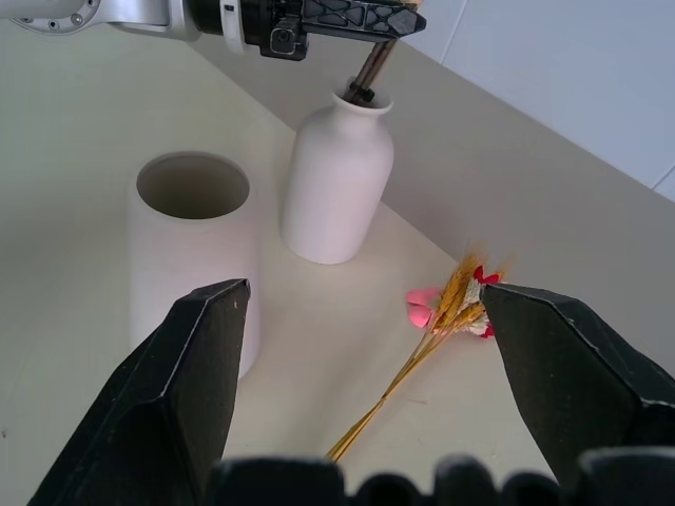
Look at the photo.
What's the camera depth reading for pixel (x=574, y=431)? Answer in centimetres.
7
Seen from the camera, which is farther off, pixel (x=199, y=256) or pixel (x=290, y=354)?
pixel (x=290, y=354)
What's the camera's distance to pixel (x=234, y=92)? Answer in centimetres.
52
